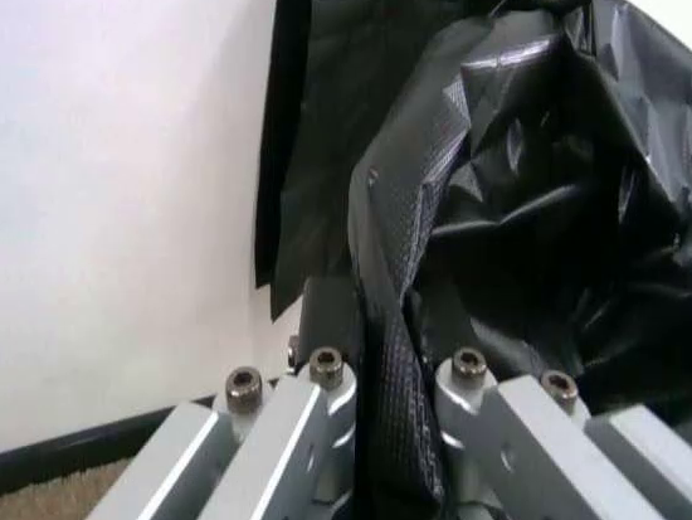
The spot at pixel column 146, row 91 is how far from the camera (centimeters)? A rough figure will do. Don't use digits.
thirty centimetres
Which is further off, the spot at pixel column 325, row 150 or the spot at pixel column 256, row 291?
the spot at pixel column 256, row 291
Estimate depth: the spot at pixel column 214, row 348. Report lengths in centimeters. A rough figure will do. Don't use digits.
forty-seven centimetres
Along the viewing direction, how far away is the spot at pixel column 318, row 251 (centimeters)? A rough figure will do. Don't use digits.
forty-two centimetres
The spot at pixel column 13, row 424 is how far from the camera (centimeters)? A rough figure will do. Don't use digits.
forty centimetres
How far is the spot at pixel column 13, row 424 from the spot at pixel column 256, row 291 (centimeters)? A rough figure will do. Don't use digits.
twenty-six centimetres
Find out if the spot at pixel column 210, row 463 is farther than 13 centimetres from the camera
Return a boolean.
false
